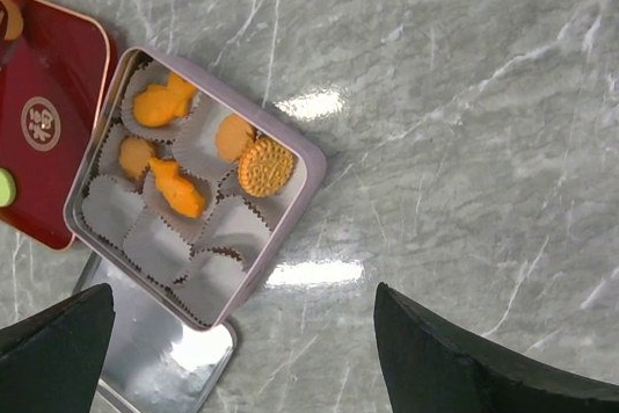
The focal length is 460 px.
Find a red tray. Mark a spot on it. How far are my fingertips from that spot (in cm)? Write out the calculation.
Where the fingertips would meet: at (239, 296), depth ≈ 14.9 cm
Red tray: at (53, 80), depth ≈ 46.1 cm
Ahead = object depth - fingertip depth = 46.1 - 14.9 = 31.2 cm
Right of the fingertips ≈ -20.0 cm
Down from the fingertips ≈ -18.1 cm
Total distance = sqrt(ahead^2 + right^2 + down^2) = sqrt(31.2^2 + (-20.0)^2 + (-18.1)^2) = 41.2 cm
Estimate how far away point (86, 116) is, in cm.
45.3
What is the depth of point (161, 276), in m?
0.427
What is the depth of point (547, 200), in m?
0.319
